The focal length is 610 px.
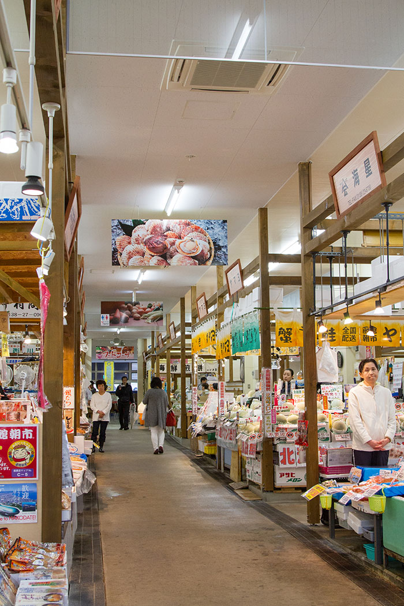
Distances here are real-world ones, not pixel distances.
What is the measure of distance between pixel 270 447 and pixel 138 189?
4.17m

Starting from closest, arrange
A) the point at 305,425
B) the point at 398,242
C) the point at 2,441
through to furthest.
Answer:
1. the point at 2,441
2. the point at 305,425
3. the point at 398,242

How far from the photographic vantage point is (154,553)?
5.95 metres

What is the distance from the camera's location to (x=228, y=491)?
369 inches

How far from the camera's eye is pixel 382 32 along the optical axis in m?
4.55

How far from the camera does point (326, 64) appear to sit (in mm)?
4266

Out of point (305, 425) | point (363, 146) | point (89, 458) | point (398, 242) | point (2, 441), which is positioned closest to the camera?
point (2, 441)

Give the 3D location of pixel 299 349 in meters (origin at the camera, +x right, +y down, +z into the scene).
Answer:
(2.46, 1.17, 15.52)

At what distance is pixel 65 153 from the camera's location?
4.48m

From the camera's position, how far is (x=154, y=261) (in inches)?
344

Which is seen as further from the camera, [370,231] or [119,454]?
[119,454]

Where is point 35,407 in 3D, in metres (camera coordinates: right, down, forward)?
(-1.33, 0.83, 4.90)

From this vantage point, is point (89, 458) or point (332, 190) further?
point (89, 458)

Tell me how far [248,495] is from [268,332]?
7.80 ft

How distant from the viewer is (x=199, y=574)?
17.3ft

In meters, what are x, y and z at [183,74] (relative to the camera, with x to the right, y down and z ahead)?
(-0.16, -1.99, 5.33)

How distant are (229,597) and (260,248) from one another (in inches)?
217

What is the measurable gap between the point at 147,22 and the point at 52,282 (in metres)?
1.96

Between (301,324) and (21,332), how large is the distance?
5.14 m

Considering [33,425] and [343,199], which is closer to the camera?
[33,425]

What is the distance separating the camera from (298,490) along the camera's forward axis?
8.91m

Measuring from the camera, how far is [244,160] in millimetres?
7645

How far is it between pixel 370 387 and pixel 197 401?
8467 mm
